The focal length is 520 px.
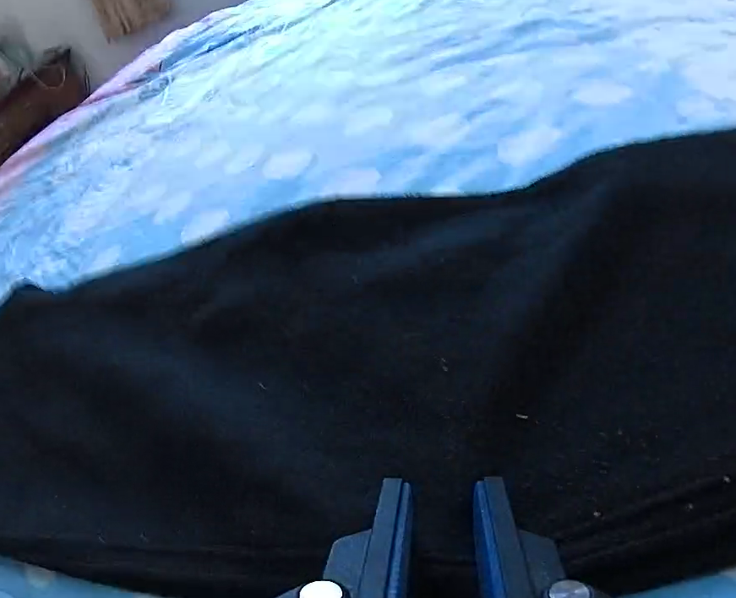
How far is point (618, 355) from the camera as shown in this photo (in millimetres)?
126

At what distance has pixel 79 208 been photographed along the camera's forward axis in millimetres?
429

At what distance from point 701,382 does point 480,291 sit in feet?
0.237

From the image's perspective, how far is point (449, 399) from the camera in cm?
13.5

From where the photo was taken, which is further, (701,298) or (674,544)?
(701,298)

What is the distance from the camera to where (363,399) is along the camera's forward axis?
148 mm

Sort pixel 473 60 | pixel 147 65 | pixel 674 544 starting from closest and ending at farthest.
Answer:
pixel 674 544, pixel 473 60, pixel 147 65

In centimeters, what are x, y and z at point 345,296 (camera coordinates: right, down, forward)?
(-0.8, -0.1, 18.3)

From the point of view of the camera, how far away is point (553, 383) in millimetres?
126

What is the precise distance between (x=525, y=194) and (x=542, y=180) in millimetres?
12

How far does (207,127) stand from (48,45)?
2659 millimetres

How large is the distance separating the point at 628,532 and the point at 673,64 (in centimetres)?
27.5

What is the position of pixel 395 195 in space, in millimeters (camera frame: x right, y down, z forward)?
(11, -45, 221)

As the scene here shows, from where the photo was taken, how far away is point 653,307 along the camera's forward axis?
0.434 feet

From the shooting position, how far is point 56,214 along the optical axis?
455 mm

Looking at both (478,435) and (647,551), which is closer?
(647,551)

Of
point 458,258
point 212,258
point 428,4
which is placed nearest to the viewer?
point 458,258

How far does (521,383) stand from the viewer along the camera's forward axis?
0.422ft

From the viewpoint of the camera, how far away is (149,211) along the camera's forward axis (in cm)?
34.4

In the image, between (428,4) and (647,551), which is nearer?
(647,551)

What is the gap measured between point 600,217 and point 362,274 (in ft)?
0.279

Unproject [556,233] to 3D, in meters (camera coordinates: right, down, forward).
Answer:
(0.061, -0.022, 0.162)

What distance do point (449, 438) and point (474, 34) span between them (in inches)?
14.92
